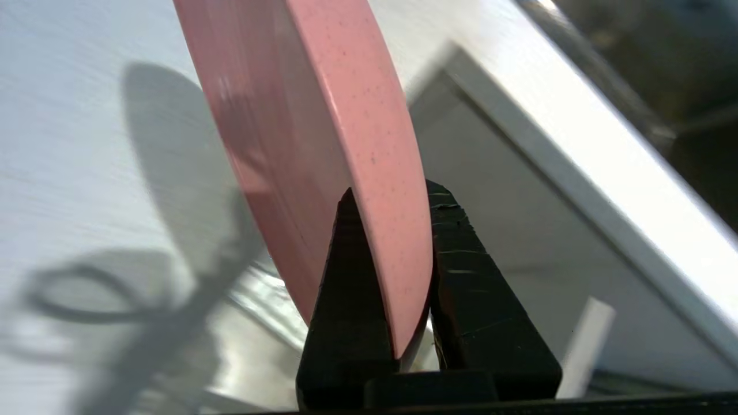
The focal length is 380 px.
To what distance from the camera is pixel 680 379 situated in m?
0.569

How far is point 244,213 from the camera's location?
299mm

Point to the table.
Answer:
(69, 144)
